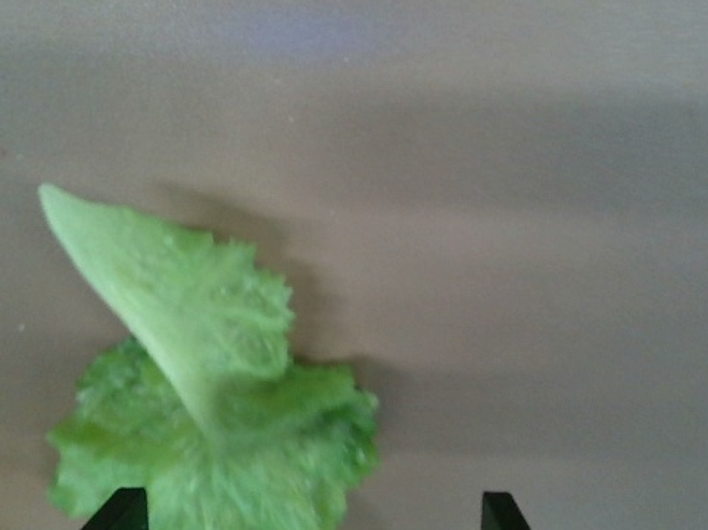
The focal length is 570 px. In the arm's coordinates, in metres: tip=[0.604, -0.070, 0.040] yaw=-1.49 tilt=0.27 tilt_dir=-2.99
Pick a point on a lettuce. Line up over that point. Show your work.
Lettuce: pixel (246, 442)
Going straight down, the gripper lands at: (322, 431)
Offset right in the image ≈ -0.024 m
Offset up in the image ≈ 0.004 m
Image right, in the arm's axes = (cos(yaw), sin(yaw)) = (cos(-1.49), sin(-1.49)) = (0.081, -0.997)
Image up, in the arm's axes = (-sin(yaw), cos(yaw)) = (0.997, 0.081)
Move = offset right × image right + offset up × image up = -0.024 × (0.081, -0.997) + 0.004 × (0.997, 0.081) = (0.002, 0.024) m
Goal = tip + move = (0.604, -0.070) + (0.002, 0.024) = (0.606, -0.046) m
Length of the move = √(0.002² + 0.024²) = 0.024 m
Already lined up (within 0.02 m)? 0.024 ≥ 0.02, so no
